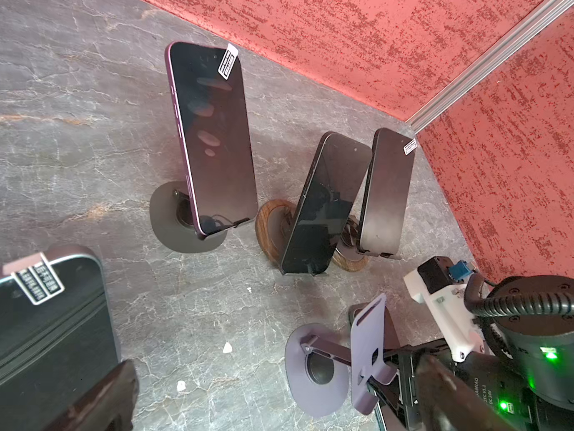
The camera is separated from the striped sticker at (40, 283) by 10 centimeters.
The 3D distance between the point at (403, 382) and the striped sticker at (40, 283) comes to 28 centimeters.
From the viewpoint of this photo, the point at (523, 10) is 61 centimeters away.
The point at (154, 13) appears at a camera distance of 42 centimeters.
